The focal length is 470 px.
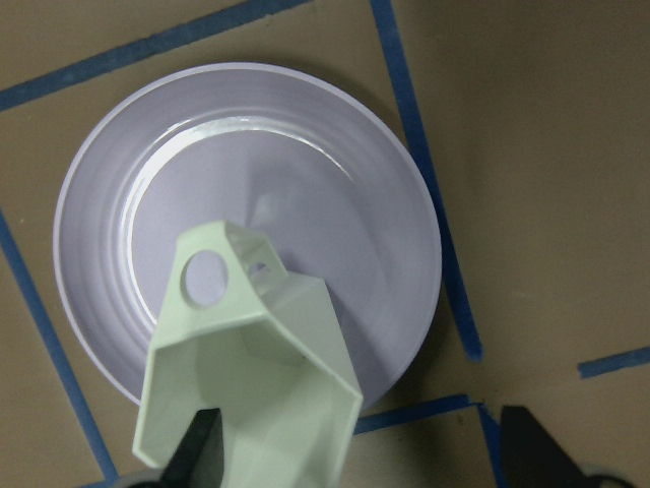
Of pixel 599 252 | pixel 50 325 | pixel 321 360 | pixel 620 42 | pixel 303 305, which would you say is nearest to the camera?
pixel 321 360

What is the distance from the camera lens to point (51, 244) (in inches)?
10.93

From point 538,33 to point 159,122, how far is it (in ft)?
0.662

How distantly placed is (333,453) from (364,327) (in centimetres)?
9.4

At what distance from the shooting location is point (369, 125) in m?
0.235

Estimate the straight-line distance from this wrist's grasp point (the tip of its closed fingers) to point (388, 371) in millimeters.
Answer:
101

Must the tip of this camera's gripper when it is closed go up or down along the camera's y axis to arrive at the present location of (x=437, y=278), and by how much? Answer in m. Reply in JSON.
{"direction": "up", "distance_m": 0.040}

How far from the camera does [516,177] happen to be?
255 millimetres

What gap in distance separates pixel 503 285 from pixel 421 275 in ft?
0.176

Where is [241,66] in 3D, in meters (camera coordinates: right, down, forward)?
(-0.044, -0.087, 0.232)

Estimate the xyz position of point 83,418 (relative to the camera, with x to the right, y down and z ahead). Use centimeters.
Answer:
(-15.8, 11.2, 30.0)

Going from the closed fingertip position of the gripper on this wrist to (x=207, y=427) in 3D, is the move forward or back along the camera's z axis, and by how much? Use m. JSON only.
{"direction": "back", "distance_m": 0.029}

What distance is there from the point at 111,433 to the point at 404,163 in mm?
250

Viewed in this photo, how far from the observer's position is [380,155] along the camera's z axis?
241mm

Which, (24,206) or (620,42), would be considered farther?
(24,206)

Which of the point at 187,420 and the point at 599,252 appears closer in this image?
the point at 187,420

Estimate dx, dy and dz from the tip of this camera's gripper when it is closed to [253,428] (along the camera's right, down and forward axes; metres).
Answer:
(-0.045, 0.023, 0.046)

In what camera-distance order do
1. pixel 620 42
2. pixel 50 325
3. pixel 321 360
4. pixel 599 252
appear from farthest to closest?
1. pixel 50 325
2. pixel 599 252
3. pixel 620 42
4. pixel 321 360

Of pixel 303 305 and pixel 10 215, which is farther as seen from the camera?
pixel 10 215

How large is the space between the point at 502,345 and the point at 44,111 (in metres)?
0.293

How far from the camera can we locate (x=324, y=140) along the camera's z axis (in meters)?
0.250

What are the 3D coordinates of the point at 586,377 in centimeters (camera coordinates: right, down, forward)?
(15.2, 7.9, 27.6)

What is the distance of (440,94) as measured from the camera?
24.8 cm

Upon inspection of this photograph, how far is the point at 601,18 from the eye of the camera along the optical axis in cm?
23.7

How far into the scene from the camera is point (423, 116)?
0.824ft

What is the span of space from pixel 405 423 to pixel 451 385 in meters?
0.037

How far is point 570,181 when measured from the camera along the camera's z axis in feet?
0.834
